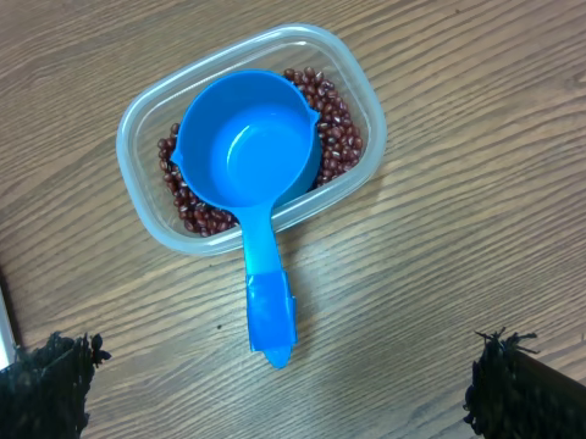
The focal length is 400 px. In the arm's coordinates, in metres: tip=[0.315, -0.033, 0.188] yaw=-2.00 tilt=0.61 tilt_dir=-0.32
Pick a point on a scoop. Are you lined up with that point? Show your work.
Scoop: pixel (248, 150)
Where the gripper would land, going straight down: (308, 312)
Error right in the picture ≈ -0.042 m
Error up in the picture ≈ 0.113 m
Picture right, in the arm's axes = (cos(yaw), sin(yaw)) = (cos(-2.00), sin(-2.00)) = (-0.416, -0.909)
Picture up, in the arm's axes = (-sin(yaw), cos(yaw)) = (0.909, -0.416)
Move = error right × picture right + error up × picture up = -0.042 × (-0.416, -0.909) + 0.113 × (0.909, -0.416) = (0.120, -0.009) m
Target = tip + move = (0.315, -0.033) + (0.120, -0.009) = (0.435, -0.042) m
Length of the move = √(0.120² + (-0.009)²) = 0.120 m
Lined up (within 0.02 m)? 0.120 ≥ 0.02, so no
